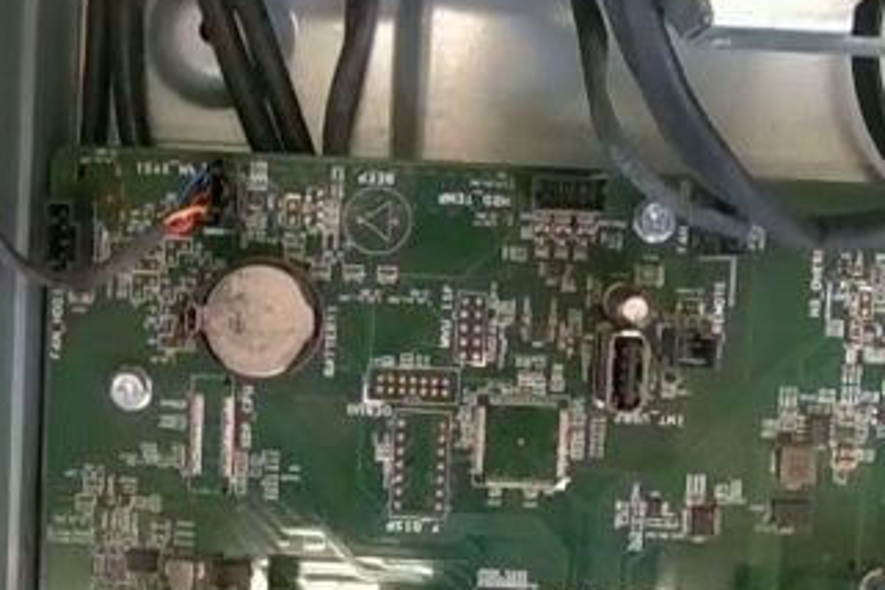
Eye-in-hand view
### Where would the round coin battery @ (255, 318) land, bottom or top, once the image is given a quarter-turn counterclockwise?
bottom

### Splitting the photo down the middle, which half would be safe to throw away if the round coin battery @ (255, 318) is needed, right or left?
right

